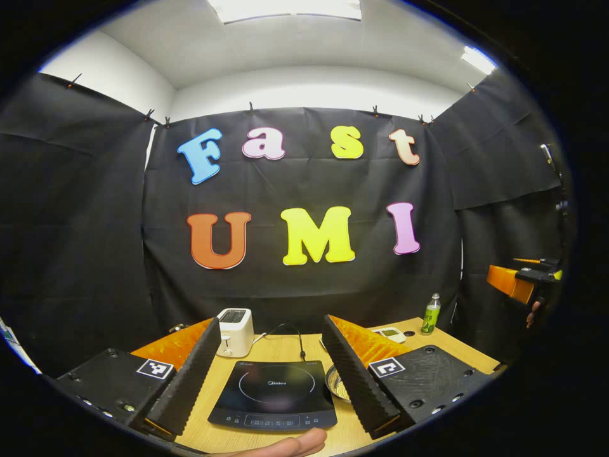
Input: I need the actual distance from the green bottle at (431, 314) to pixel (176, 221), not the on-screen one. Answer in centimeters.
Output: around 128.7 centimeters
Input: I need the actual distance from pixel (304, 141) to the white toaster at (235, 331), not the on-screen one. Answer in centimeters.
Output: around 108.5 centimeters
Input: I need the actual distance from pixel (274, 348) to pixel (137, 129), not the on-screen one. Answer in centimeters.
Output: around 155.1 centimeters
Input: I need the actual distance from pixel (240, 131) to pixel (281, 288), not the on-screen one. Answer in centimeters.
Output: around 101.5 centimeters
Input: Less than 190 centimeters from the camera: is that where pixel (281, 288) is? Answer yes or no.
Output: yes
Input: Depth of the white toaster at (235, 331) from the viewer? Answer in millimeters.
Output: around 564 millimeters
